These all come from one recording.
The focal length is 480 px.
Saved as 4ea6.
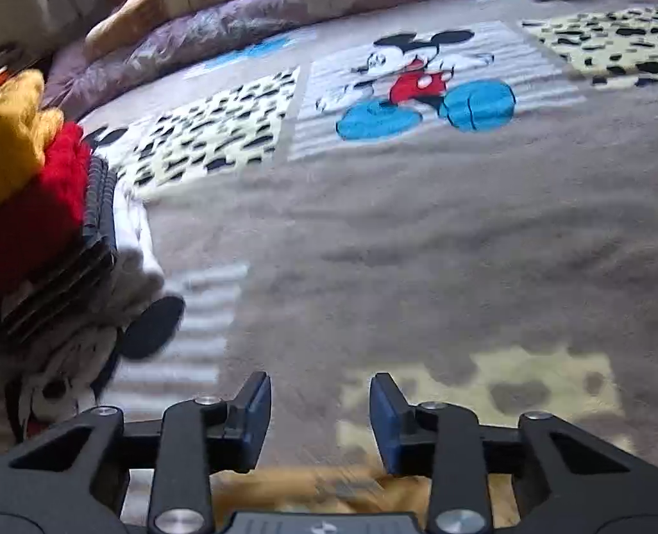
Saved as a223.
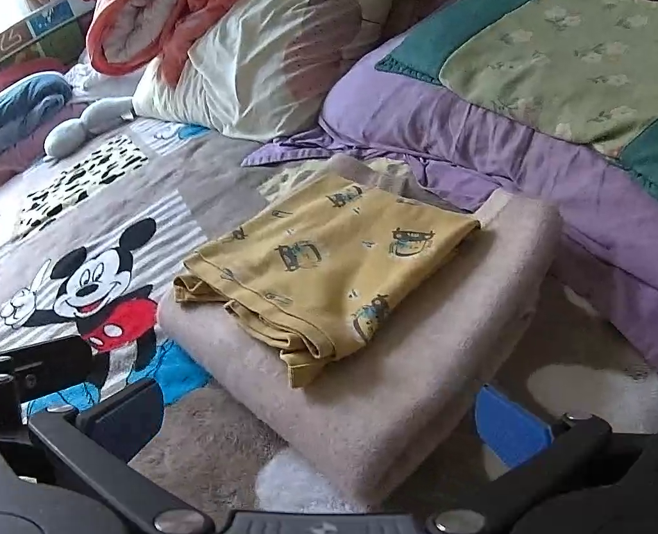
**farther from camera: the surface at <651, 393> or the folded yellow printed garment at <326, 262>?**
The folded yellow printed garment at <326, 262>

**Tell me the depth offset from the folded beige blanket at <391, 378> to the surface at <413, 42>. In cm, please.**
25.9 cm

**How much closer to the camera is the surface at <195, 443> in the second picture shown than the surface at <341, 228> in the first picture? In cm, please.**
5.2 cm

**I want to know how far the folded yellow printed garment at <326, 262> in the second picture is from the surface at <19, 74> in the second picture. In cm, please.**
155.5 cm

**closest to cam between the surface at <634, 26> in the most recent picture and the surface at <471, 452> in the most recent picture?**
The surface at <471, 452> in the most recent picture

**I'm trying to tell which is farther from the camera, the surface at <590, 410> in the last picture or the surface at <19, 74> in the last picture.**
The surface at <19, 74> in the last picture

